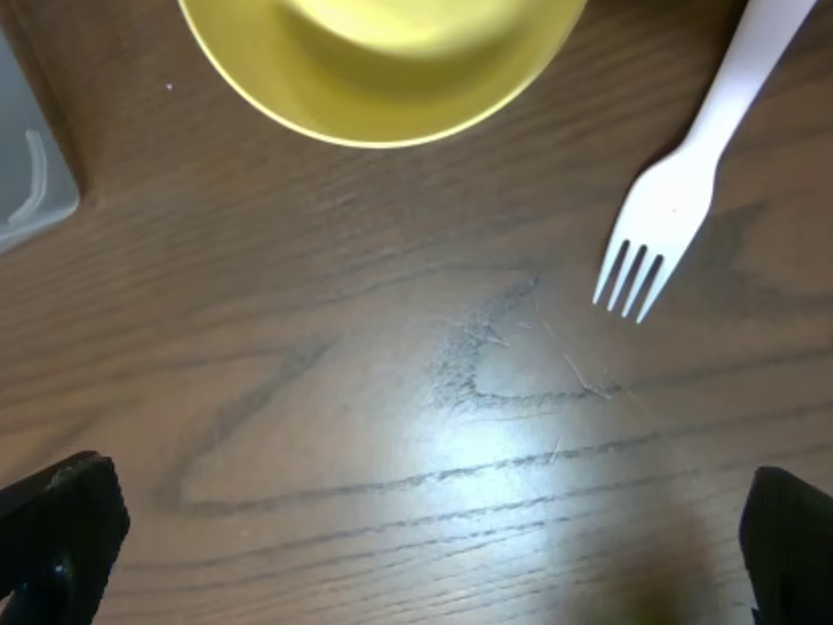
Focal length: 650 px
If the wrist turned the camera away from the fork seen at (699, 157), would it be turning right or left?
Left

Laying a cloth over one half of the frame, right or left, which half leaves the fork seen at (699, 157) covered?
Right

